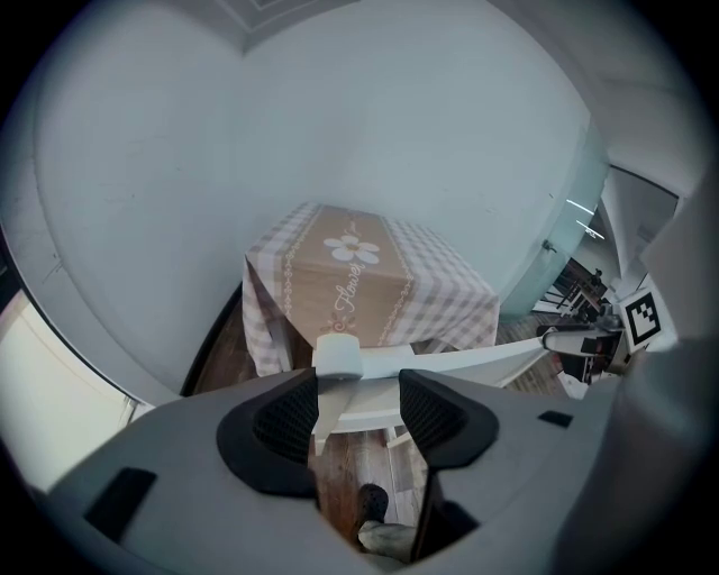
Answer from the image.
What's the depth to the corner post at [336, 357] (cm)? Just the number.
9.4

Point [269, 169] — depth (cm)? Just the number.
74.9

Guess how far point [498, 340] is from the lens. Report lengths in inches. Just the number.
56.9

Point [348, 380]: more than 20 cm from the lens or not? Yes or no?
no

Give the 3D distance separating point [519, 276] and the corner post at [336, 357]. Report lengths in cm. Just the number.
198.8

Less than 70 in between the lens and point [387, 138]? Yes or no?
yes

